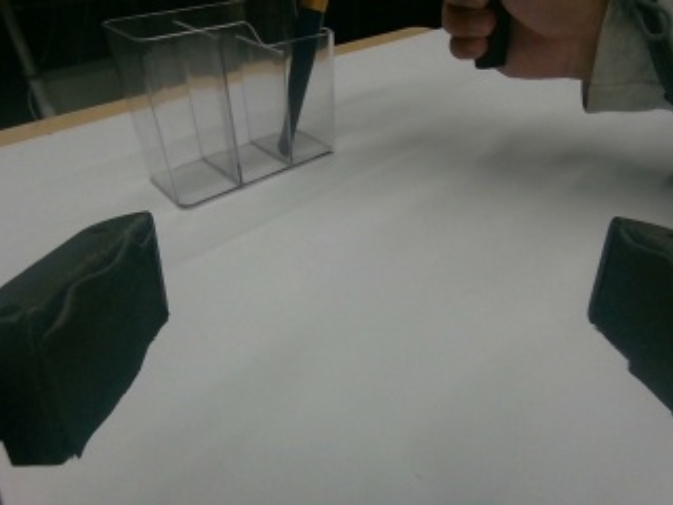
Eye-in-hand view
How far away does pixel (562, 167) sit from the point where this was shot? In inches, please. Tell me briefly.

13.0 inches.

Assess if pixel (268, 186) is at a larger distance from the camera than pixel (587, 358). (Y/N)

Y

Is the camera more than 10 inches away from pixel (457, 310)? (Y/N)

N

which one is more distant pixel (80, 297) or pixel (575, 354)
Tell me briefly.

Pixel (575, 354), I'd say.

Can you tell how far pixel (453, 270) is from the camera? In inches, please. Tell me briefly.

Approximately 9.5 inches.

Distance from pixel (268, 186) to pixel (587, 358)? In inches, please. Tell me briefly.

8.6 inches

